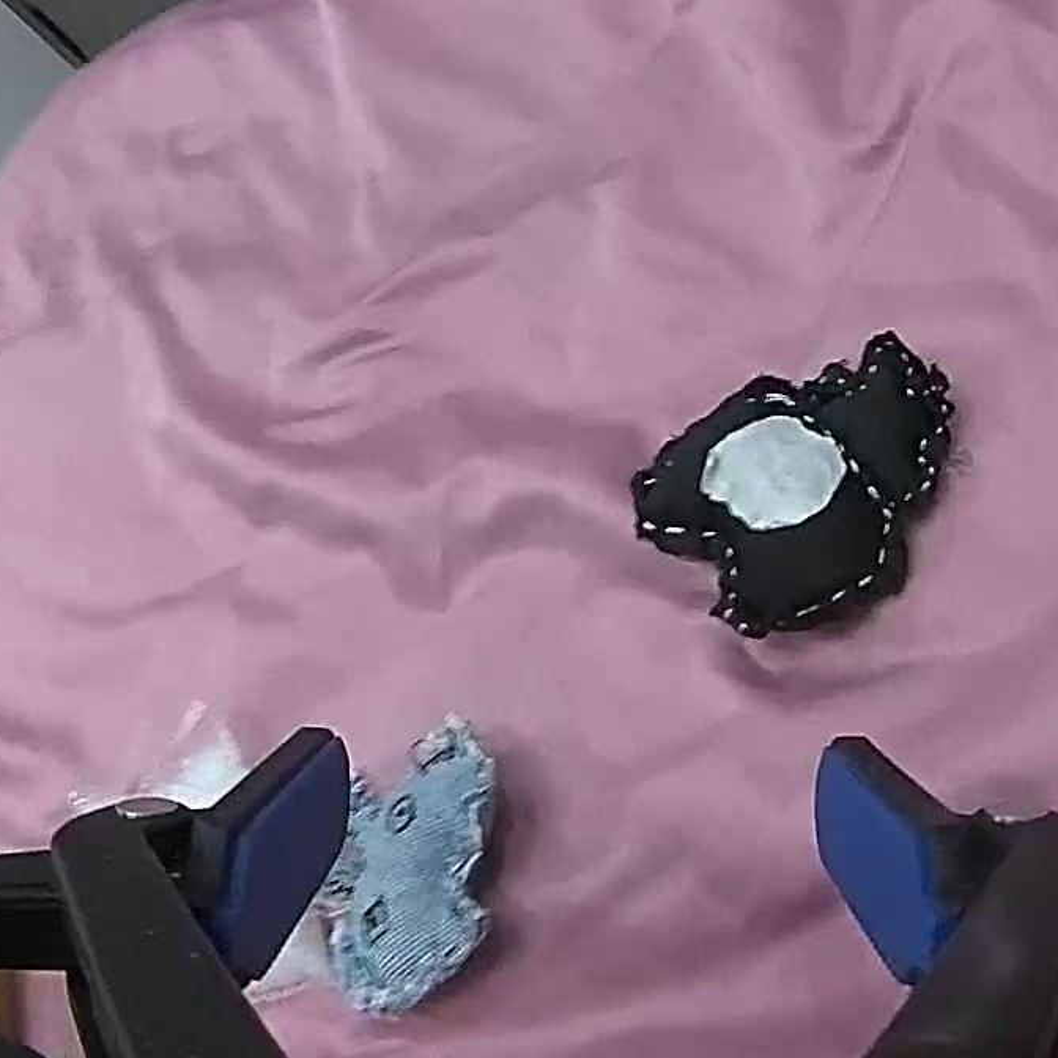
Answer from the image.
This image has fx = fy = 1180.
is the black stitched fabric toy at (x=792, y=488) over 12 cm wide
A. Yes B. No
B
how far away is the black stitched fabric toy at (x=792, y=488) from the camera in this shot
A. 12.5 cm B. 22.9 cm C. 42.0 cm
B
